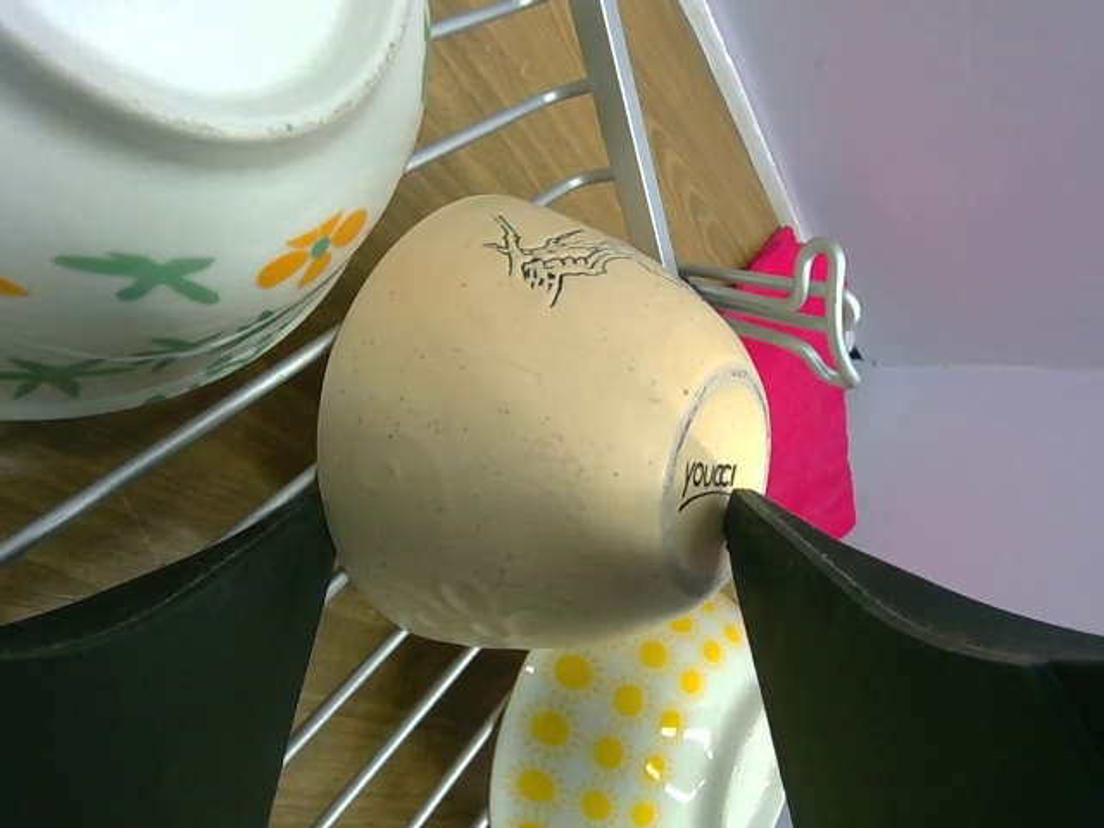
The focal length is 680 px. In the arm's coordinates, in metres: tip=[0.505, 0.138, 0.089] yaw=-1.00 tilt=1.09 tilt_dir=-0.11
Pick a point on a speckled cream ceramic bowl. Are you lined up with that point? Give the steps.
Speckled cream ceramic bowl: pixel (542, 423)
Where the gripper would land if lowered vertically: (529, 507)
Error right in the picture ≈ -0.019 m
Error up in the picture ≈ 0.022 m
Picture right, in the arm's axes = (cos(yaw), sin(yaw)) = (cos(-1.00), sin(-1.00)) = (0.540, -0.841)
Picture up, in the arm's axes = (-sin(yaw), cos(yaw)) = (0.841, 0.540)
Move = error right × picture right + error up × picture up = -0.019 × (0.540, -0.841) + 0.022 × (0.841, 0.540) = (0.008, 0.028) m
New position = tip + move = (0.505, 0.138) + (0.008, 0.028) = (0.513, 0.166) m
Length of the move = √(0.008² + 0.028²) = 0.029 m
Lined up (within 0.02 m)? 0.029 ≥ 0.02, so no
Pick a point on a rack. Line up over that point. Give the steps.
Rack: pixel (611, 85)
Where the gripper would land if lowered vertically: (529, 507)
Error right in the picture ≈ 0.038 m
Error up in the picture ≈ 0.099 m
Picture right, in the arm's axes = (cos(yaw), sin(yaw)) = (cos(-1.00), sin(-1.00)) = (0.540, -0.841)
Picture up, in the arm's axes = (-sin(yaw), cos(yaw)) = (0.841, 0.540)
Move = error right × picture right + error up × picture up = 0.038 × (0.540, -0.841) + 0.099 × (0.841, 0.540) = (0.104, 0.022) m
New position = tip + move = (0.505, 0.138) + (0.104, 0.022) = (0.609, 0.160) m
Length of the move = √(0.104² + 0.022²) = 0.106 m
Lined up before the move (within 0.02 m)? 0.106 ≥ 0.02, so no
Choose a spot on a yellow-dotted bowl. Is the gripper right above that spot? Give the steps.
Yellow-dotted bowl: pixel (642, 728)
Where the gripper would land if lowered vertically: (529, 507)
Error right in the picture ≈ 0.036 m
Error up in the picture ≈ -0.067 m
Picture right, in the arm's axes = (cos(yaw), sin(yaw)) = (cos(-1.00), sin(-1.00)) = (0.540, -0.841)
Picture up, in the arm's axes = (-sin(yaw), cos(yaw)) = (0.841, 0.540)
Move = error right × picture right + error up × picture up = 0.036 × (0.540, -0.841) + (-0.067) × (0.841, 0.540) = (-0.037, -0.066) m
New position = tip + move = (0.505, 0.138) + (-0.037, -0.066) = (0.468, 0.072) m
Length of the move = √((-0.037)² + (-0.066)²) = 0.076 m
Lined up (within 0.02 m)? 0.076 ≥ 0.02, so no
